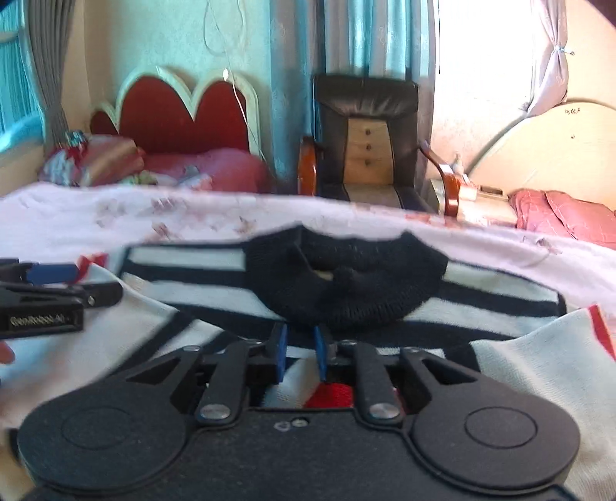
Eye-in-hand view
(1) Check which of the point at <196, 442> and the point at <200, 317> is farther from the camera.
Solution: The point at <200, 317> is farther.
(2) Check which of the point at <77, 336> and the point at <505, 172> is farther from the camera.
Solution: The point at <505, 172> is farther.
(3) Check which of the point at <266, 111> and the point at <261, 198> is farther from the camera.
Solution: The point at <266, 111> is farther.
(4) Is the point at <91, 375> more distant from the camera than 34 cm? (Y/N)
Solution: N
